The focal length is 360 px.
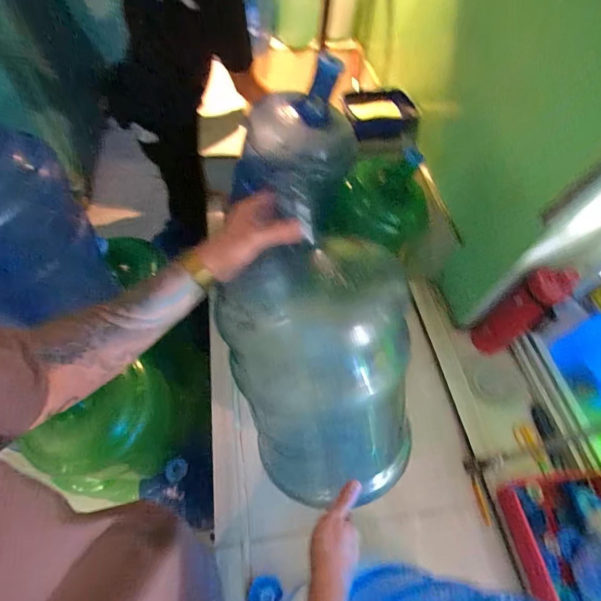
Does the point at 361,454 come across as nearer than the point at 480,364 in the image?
Yes

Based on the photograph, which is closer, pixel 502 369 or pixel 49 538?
pixel 49 538

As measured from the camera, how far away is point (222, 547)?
0.627 meters

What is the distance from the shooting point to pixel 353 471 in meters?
0.531

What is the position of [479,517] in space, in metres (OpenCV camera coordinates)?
(0.327, 0.400, 0.681)

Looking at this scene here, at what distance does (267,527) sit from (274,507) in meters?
0.038

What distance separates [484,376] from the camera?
2.817ft

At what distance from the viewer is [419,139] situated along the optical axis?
106.3cm

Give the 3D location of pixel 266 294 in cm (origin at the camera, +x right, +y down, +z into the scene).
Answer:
(-5.8, -0.9, 59.1)

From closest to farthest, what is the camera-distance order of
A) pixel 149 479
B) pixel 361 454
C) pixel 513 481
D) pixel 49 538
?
pixel 49 538, pixel 361 454, pixel 513 481, pixel 149 479

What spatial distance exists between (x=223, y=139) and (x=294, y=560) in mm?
960

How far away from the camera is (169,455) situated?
871 millimetres

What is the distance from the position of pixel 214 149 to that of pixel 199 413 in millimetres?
694

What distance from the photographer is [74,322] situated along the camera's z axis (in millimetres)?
381

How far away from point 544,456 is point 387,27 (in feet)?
4.939

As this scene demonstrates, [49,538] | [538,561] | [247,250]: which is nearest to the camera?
[49,538]

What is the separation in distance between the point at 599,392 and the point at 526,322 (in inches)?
8.63

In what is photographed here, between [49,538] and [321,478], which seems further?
[321,478]

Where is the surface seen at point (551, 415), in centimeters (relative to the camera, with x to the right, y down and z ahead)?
(53.6, 24.8, 79.9)

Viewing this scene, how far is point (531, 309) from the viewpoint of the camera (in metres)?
0.779

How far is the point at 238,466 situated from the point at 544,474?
23.69 inches

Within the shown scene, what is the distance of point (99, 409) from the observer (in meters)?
0.659

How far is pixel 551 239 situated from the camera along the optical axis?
67.9cm
